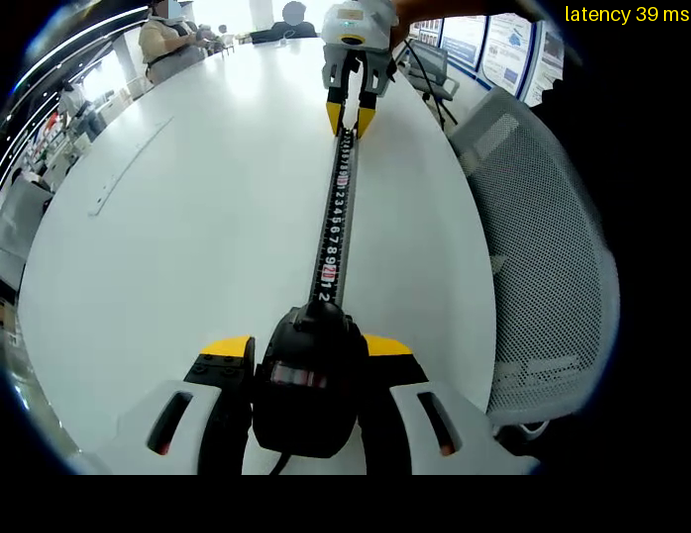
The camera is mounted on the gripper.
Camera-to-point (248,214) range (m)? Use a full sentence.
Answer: Point (248,214) appears at a camera distance of 0.21 m.
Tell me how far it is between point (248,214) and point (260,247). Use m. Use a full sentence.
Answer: The distance separating point (248,214) and point (260,247) is roughly 0.04 m.
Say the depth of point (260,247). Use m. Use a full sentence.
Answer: The distance between the lens and point (260,247) is 0.19 m.
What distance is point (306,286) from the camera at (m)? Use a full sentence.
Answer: Point (306,286) appears at a camera distance of 0.17 m.
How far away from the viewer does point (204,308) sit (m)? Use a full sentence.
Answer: Point (204,308) lies at roughly 0.16 m from the camera.
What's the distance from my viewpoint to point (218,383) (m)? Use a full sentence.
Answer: The camera sees point (218,383) at a depth of 0.06 m.
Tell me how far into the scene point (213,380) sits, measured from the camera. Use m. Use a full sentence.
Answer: In this image, the depth of point (213,380) is roughly 0.06 m.
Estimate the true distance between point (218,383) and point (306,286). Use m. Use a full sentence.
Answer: A string stretched from point (218,383) to point (306,286) would measure 0.12 m.
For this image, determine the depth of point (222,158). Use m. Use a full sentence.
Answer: The camera sees point (222,158) at a depth of 0.26 m.
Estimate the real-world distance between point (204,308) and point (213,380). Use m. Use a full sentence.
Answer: The 3D distance between point (204,308) and point (213,380) comes to 0.11 m.
